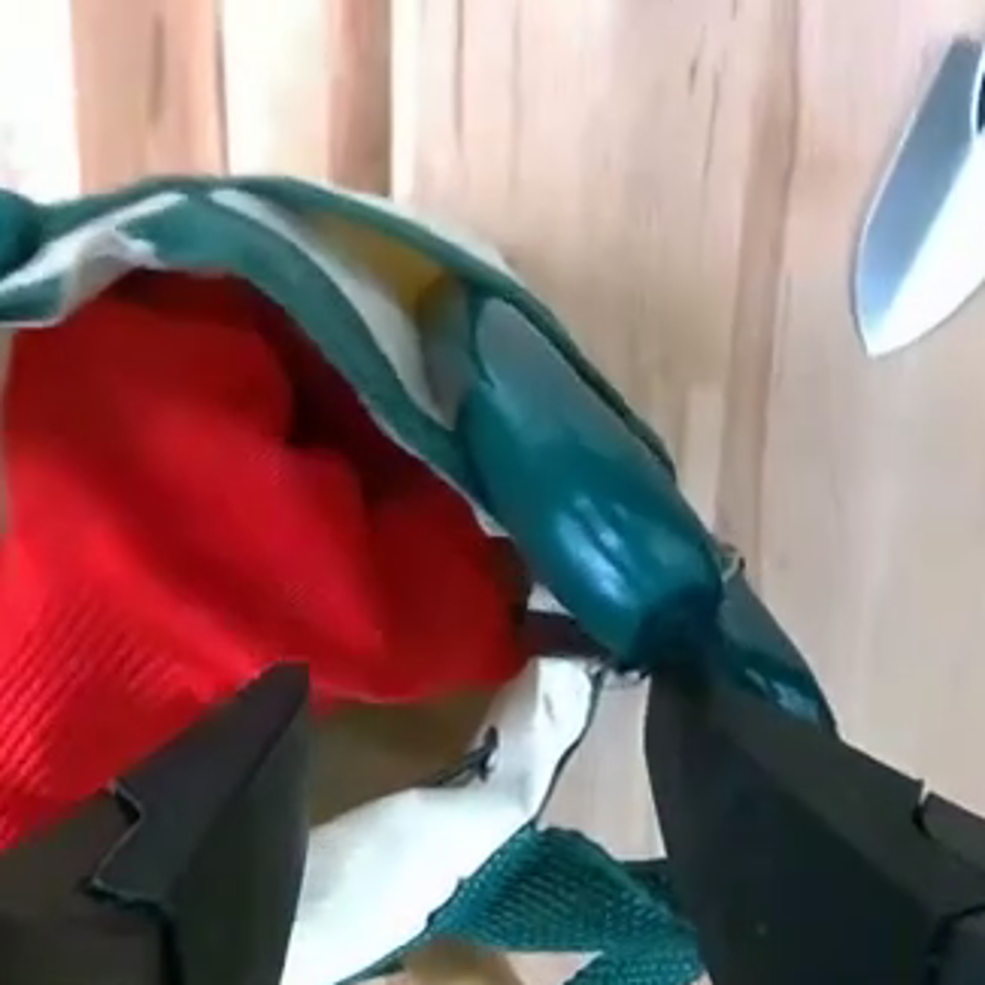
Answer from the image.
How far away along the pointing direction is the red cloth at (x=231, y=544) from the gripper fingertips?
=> That'd be 4 cm.
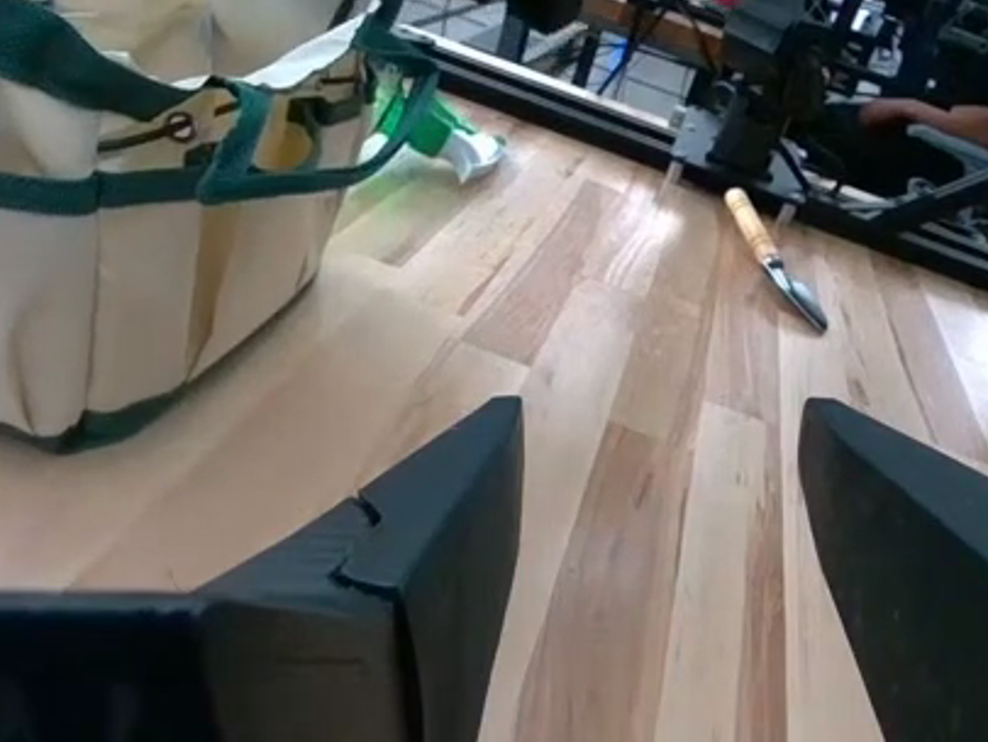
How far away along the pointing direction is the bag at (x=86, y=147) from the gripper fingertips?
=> That'd be 12 cm.
